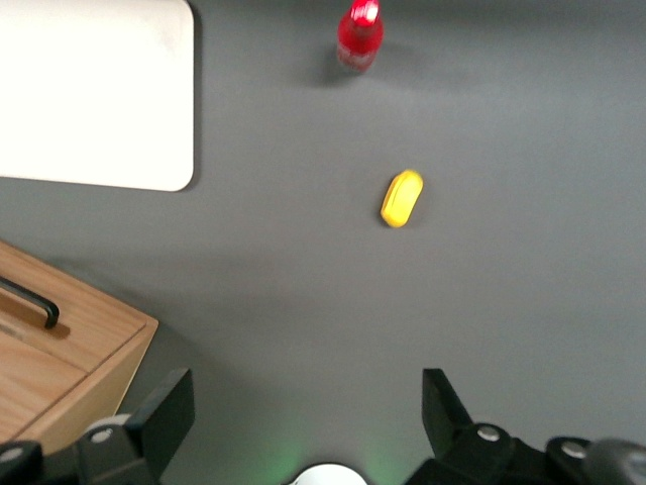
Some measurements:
**what is distance of point x=558, y=456 to the camera
Reply in plain English.**
About 87 millimetres.

**Is it point x=537, y=270 or point x=38, y=426 that's farther from the camera? Reply in plain English.**
Looks like point x=537, y=270.

**How far is point x=369, y=232 from where the picture was taken? Reply in plain English.**
Approximately 598 millimetres.

**How far does the camera sit from point x=274, y=54? Reply in plain English.**
537 millimetres.

**Can you estimate how far point x=369, y=232 is from point x=558, y=456? Reply in plain English.**
They're about 515 millimetres apart.

**Work out how far point x=454, y=320 is from the camera's viewpoint. Reply in plain English.**
Approximately 632 millimetres.

**What is the true 3D distance from point x=38, y=426 to point x=537, y=270? Reply in plain English.**
Roughly 674 millimetres.

**What's the depth of point x=603, y=311 in this frame? Reply in plain English.**
Around 626 millimetres.

